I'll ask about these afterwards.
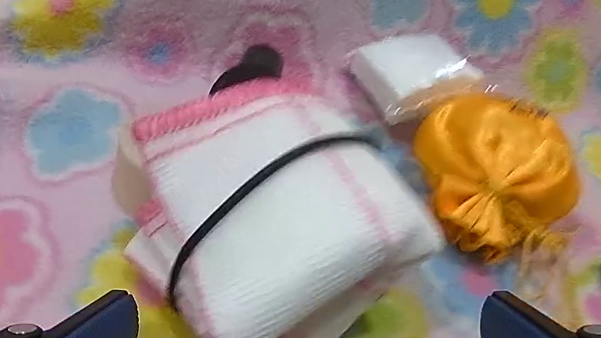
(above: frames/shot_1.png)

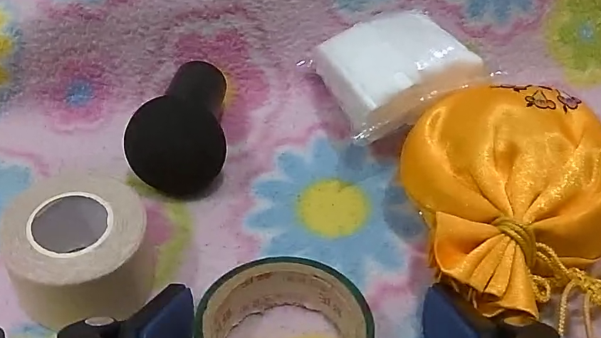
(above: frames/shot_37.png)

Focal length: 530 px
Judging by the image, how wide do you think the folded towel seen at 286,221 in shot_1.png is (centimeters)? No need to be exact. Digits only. 7
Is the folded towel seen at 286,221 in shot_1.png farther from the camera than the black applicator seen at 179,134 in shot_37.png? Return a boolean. false
